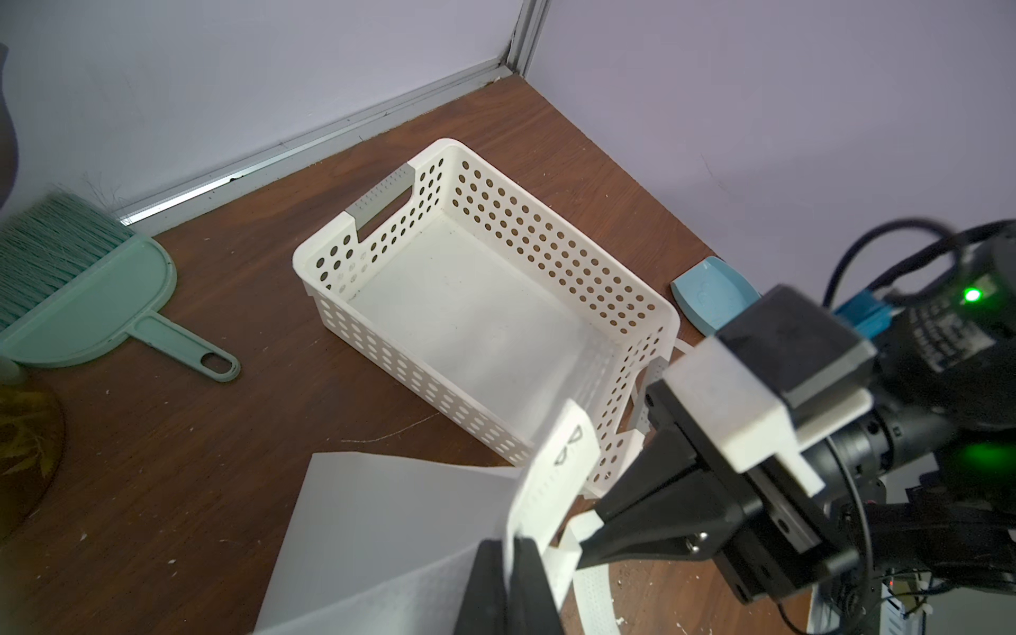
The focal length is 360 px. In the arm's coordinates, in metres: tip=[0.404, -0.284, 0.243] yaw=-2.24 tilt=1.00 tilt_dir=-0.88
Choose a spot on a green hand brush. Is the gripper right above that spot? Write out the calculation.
Green hand brush: pixel (86, 276)
Spot straight below the gripper: (508, 547)
Gap right in the image ≈ -0.273 m
Gap up in the image ≈ 0.174 m
Image right, in the arm's axes = (cos(yaw), sin(yaw)) = (cos(-2.24), sin(-2.24)) = (-0.620, -0.784)
Image up, in the arm's axes = (-sin(yaw), cos(yaw)) = (0.784, -0.620)
Move = gap right * image right + gap up * image up = -0.273 * (-0.620, -0.784) + 0.174 * (0.784, -0.620) = (0.306, 0.106) m
Goal = tip + move = (0.404, -0.284) + (0.306, 0.106) = (0.710, -0.178) m
Length of the move = sqrt(0.306^2 + 0.106^2) = 0.324 m
Lined up (within 0.02 m)? 0.324 >= 0.02, so no
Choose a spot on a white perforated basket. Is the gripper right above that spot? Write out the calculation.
White perforated basket: pixel (481, 300)
Spot straight below the gripper: (508, 547)
Gap right in the image ≈ 0.039 m (measured in the arm's xy plane; from this camera angle, the point appears left of the landing spot)
Gap up in the image ≈ 0.227 m
Image right, in the arm's axes = (cos(yaw), sin(yaw)) = (cos(-2.24), sin(-2.24)) = (-0.620, -0.784)
Image up, in the arm's axes = (-sin(yaw), cos(yaw)) = (0.784, -0.620)
Move = gap right * image right + gap up * image up = 0.039 * (-0.620, -0.784) + 0.227 * (0.784, -0.620) = (0.154, -0.171) m
Goal = tip + move = (0.404, -0.284) + (0.154, -0.171) = (0.558, -0.455) m
Length of the move = sqrt(0.154^2 + (-0.171)^2) = 0.230 m
Lined up (within 0.02 m)? 0.230 >= 0.02, so no
